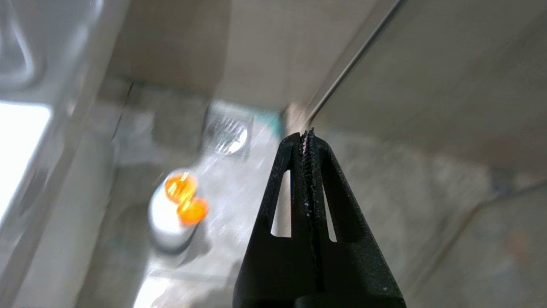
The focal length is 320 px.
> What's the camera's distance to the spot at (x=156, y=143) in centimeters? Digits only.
65.3
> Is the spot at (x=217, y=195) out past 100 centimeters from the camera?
Nope
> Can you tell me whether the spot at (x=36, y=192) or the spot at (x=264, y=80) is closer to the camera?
spot at (x=36, y=192)
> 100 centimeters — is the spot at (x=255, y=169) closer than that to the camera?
Yep
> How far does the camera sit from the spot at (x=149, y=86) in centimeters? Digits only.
68.3
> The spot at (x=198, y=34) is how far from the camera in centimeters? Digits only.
57.7
